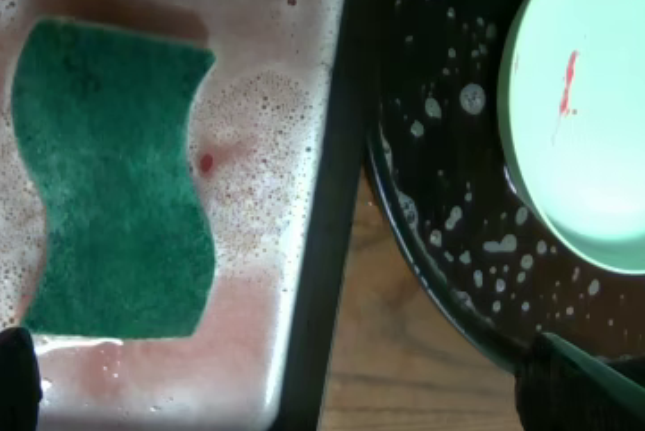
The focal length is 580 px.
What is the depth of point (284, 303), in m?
0.26
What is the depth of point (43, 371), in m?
0.23
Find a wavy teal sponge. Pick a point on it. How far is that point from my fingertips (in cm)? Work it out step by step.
Where the fingertips would meet: pixel (274, 362), depth ~ 9.5 cm
Wavy teal sponge: pixel (106, 81), depth ~ 21.2 cm
Forward = object depth - fingertip depth = 21.2 - 9.5 = 11.7 cm
Right of the fingertips ~ -6.2 cm
Down from the fingertips ~ -6.1 cm
Straight-line distance = sqrt(forward**2 + right**2 + down**2) = sqrt(11.7**2 + (-6.2)**2 + (-6.1)**2) = 14.6 cm
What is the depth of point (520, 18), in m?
0.29
